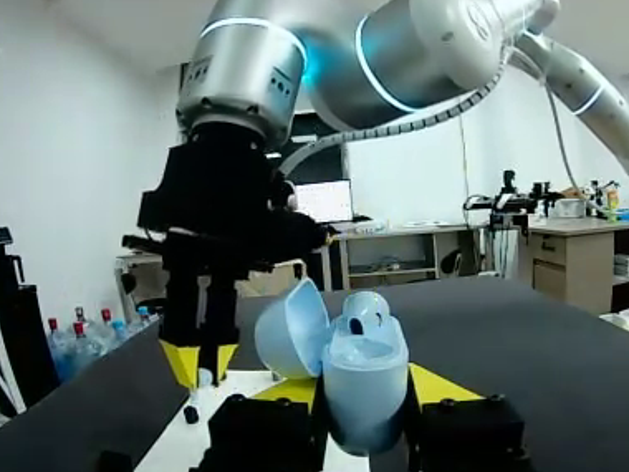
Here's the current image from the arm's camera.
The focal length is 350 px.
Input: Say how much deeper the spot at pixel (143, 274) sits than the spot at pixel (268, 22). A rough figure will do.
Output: 2.4 m
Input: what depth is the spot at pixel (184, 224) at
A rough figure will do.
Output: 0.2 m
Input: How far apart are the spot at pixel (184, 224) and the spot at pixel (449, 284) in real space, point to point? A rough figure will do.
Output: 0.6 m
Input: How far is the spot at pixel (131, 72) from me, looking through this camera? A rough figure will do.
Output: 2.5 m
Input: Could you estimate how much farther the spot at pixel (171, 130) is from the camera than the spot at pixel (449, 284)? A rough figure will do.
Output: 2.3 m
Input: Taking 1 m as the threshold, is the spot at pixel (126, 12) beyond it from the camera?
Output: yes
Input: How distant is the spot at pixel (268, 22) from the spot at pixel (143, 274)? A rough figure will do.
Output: 2.9 m
